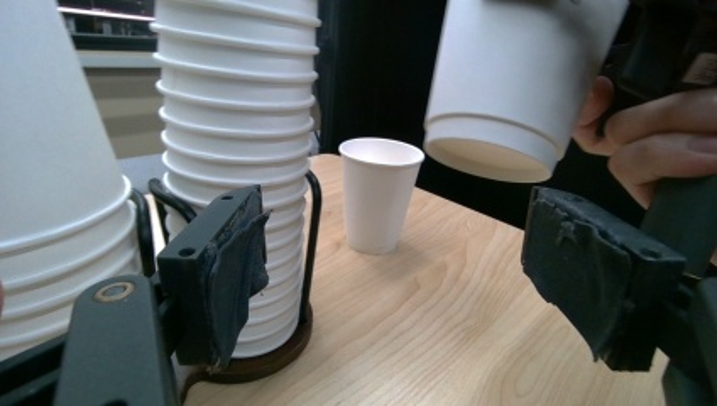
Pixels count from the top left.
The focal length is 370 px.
What's the straight distance from the surface at column 205, row 339 over to the surface at column 376, row 249?
1) 33.2 cm
2) 16.6 cm
3) 66.6 cm
4) 133.5 cm
1
What's the depth to the surface at column 39, row 285?
1) 9.7 cm
2) 30.6 cm
3) 14.2 cm
4) 20.9 cm
3
The surface at column 553, row 335 or the surface at column 376, row 249: which one is nearer the camera?
1) the surface at column 553, row 335
2) the surface at column 376, row 249
1
Tell me the distance between the camera and the surface at column 403, row 307.
1) 11.6 cm
2) 55.6 cm
3) 33.0 cm
4) 19.6 cm
3
What's the camera depth reading for the surface at column 213, row 149?
1) 32.0 cm
2) 11.2 cm
3) 18.9 cm
3
Verify: the surface at column 205, row 339 has smaller depth from the camera than the surface at column 259, row 329.
1) Yes
2) No
1
I'm wondering how far the surface at column 213, row 149 is from the surface at column 553, row 335.
1) 30.6 cm
2) 14.7 cm
3) 7.1 cm
4) 3.4 cm
1
